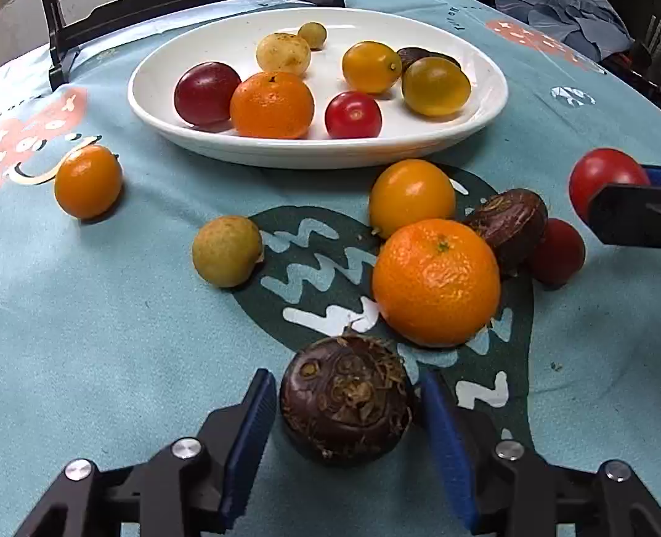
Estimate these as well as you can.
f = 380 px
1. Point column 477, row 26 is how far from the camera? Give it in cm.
Approx. 37.0 centimeters.
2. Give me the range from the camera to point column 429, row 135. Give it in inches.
Approx. 6.1 inches.
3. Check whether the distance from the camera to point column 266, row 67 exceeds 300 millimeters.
Nope.
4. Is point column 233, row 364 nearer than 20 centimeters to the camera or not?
Yep.
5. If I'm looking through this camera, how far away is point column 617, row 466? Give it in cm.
Approx. 5.7 centimeters.
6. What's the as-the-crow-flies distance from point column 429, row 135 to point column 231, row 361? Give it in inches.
Approx. 4.9 inches.
